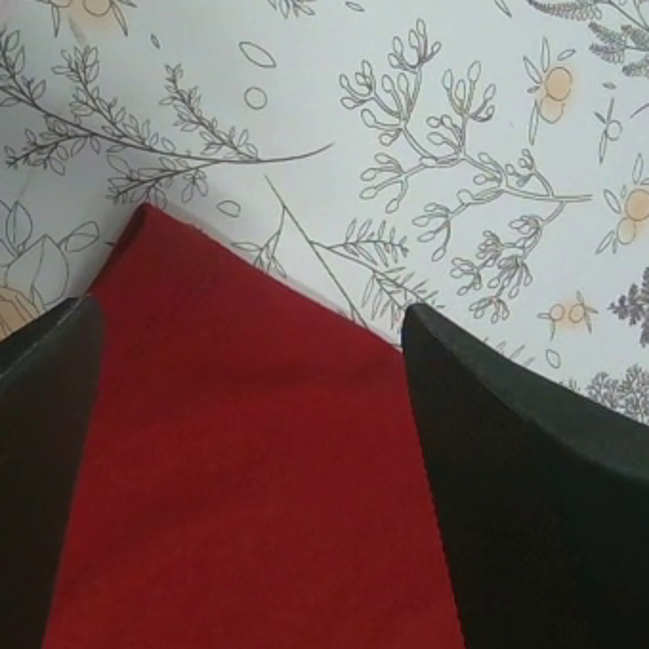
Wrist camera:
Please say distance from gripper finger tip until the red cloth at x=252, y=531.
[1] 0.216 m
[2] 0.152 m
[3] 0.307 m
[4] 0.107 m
[4] 0.107 m
